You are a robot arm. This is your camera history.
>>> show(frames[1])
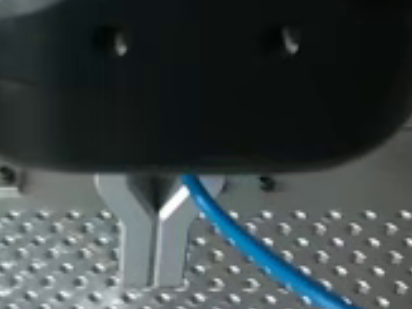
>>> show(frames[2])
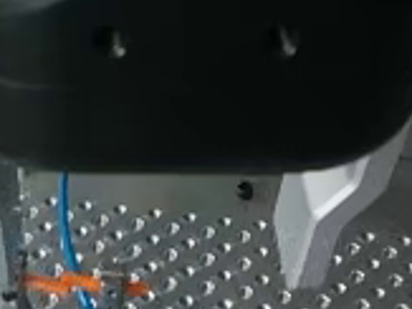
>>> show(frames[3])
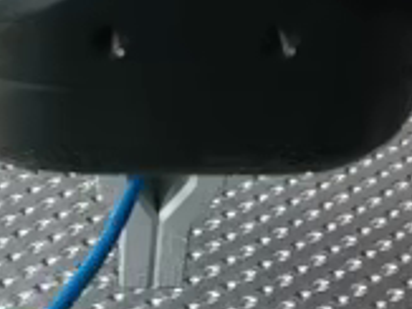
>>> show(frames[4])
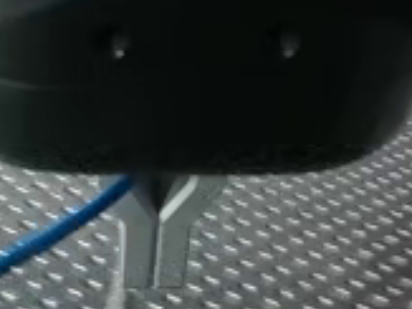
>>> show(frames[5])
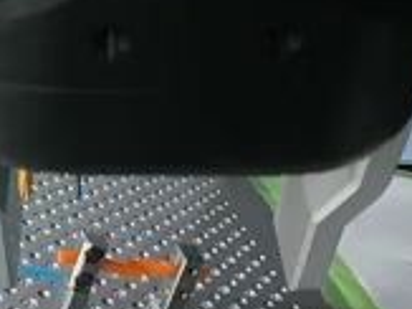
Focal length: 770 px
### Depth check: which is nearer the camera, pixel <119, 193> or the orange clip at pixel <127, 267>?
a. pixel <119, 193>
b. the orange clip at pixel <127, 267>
b. the orange clip at pixel <127, 267>

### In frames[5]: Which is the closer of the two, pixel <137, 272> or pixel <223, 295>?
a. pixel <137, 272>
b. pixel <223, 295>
a. pixel <137, 272>

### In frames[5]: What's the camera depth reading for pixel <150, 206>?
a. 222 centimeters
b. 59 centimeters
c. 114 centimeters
b. 59 centimeters

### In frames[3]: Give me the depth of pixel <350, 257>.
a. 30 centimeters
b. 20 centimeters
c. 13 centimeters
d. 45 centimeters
d. 45 centimeters

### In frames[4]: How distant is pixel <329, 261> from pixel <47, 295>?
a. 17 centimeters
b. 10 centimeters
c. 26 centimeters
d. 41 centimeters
a. 17 centimeters

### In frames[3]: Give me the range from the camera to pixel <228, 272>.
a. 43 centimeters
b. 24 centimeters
a. 43 centimeters

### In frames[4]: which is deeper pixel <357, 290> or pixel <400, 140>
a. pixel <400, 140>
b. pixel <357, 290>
a. pixel <400, 140>

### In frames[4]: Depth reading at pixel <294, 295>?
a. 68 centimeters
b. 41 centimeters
b. 41 centimeters

